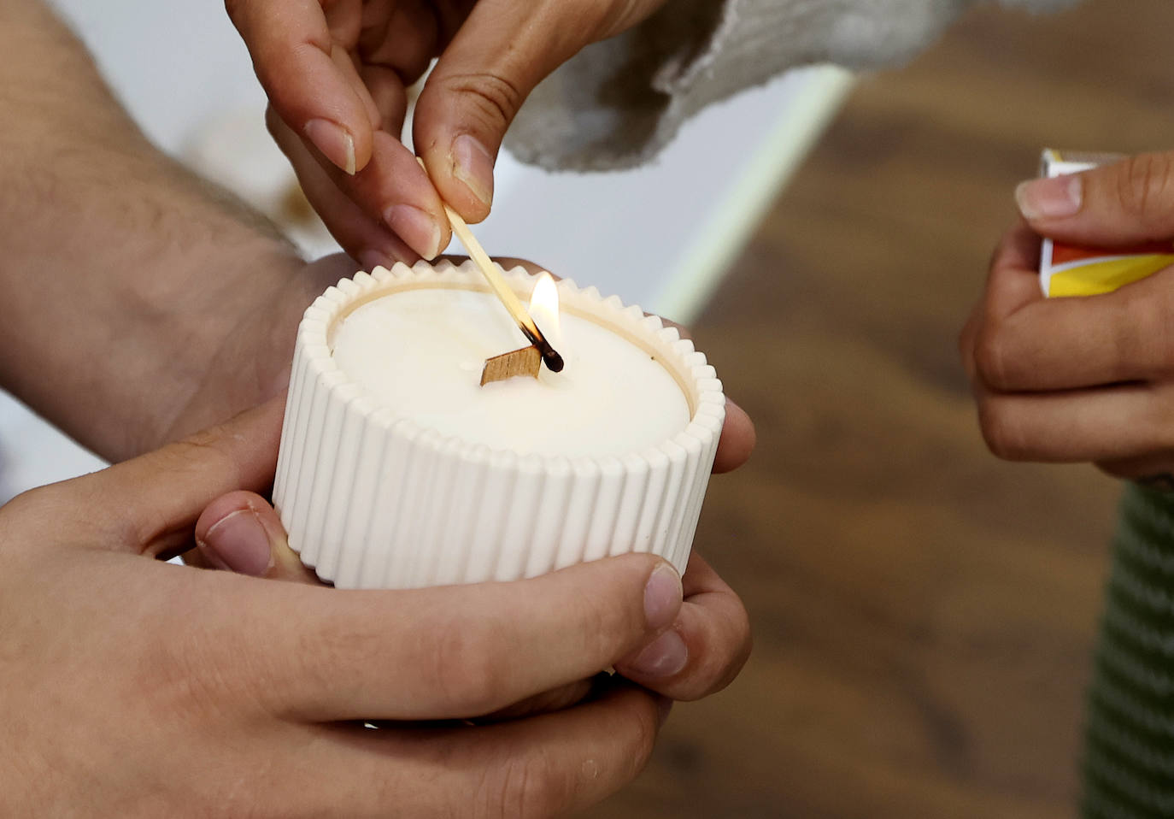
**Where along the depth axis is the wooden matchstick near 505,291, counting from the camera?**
Approx. 34.2 cm.

